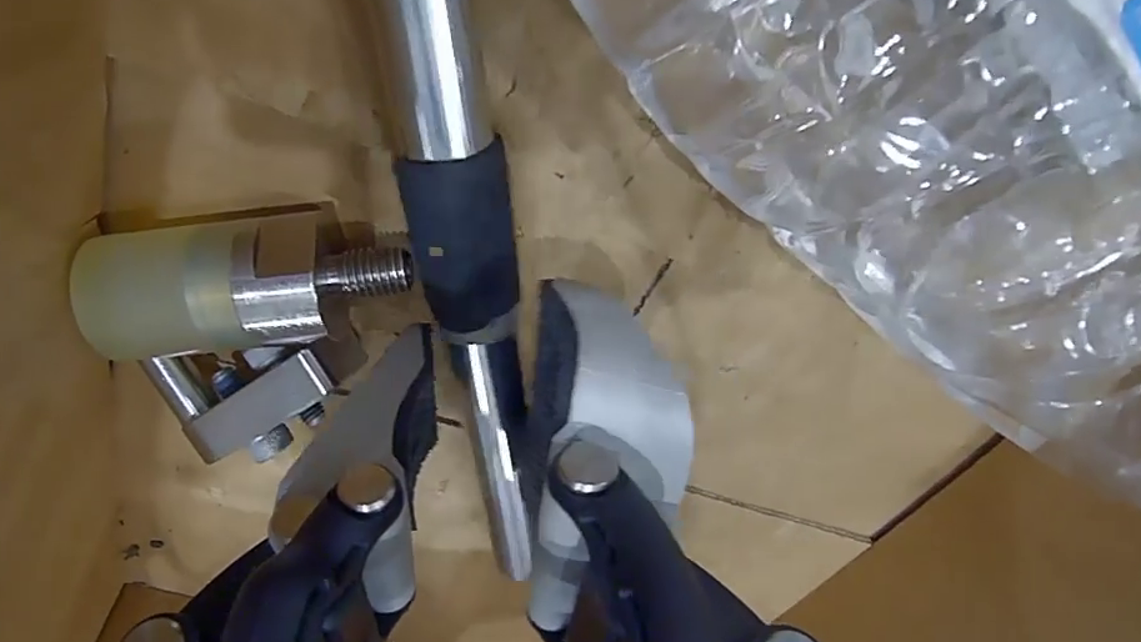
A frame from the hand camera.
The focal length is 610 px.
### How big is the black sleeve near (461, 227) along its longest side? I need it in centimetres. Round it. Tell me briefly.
Maybe 3 centimeters.

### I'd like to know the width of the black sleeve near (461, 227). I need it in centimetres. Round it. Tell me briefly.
It measures about 2 centimeters.

